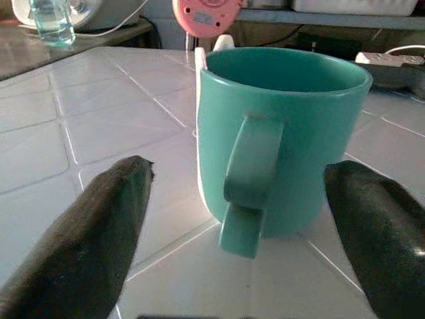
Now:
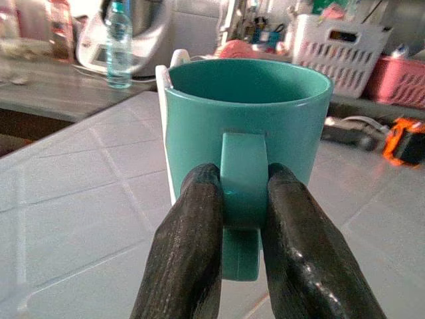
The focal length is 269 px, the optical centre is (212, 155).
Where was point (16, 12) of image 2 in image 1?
out of view
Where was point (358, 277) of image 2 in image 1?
on the gripper
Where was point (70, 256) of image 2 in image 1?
out of view
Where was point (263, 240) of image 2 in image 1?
on the gripper
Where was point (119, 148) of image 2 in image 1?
out of view
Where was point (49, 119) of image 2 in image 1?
out of view
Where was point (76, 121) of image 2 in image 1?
out of view
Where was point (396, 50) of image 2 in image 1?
out of view
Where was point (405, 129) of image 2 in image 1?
out of view
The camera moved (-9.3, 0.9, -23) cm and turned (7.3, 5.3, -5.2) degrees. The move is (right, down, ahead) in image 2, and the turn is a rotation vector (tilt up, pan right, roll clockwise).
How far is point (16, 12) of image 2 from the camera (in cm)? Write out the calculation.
In image 1: out of view, so can't triangulate
Depth by eye ≈ 105.7 cm
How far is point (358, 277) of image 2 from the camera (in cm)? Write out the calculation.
In image 1: it moves with the camera, so can't triangulate
Depth by eye ≈ 5.7 cm
